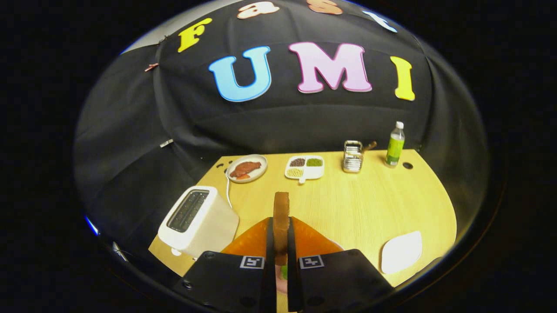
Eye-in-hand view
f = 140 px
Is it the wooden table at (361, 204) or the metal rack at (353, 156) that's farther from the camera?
It's the metal rack.

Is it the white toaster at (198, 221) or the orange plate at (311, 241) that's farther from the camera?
It's the white toaster.

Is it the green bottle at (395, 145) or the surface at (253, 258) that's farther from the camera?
It's the green bottle at (395, 145).

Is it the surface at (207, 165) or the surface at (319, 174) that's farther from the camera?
It's the surface at (207, 165).

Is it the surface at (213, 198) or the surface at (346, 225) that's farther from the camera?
It's the surface at (346, 225).

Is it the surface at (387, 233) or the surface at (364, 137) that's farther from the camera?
It's the surface at (364, 137).

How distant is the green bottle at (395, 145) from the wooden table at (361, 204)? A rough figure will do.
The distance is about 12 inches.

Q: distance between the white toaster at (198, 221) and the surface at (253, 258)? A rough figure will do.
Close to 8 inches.

